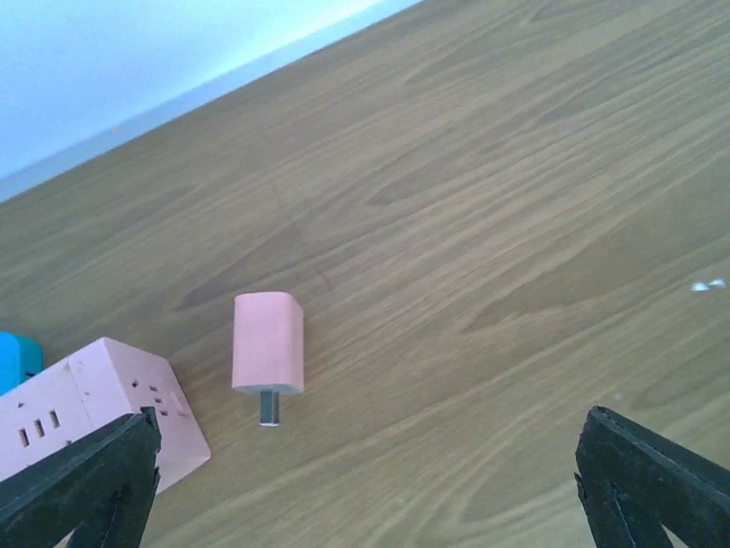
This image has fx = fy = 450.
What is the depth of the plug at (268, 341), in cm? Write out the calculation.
Actual size ≈ 6.0 cm
Edges: (268, 292), (268, 425)
Apparent size = 425 - 292 = 133 px
Depth = focal length * actual size / apparent size = 450 * 6.0 / 133 = 20.3 cm
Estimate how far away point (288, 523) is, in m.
0.21
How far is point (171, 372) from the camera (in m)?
0.23
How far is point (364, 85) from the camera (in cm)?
29.6
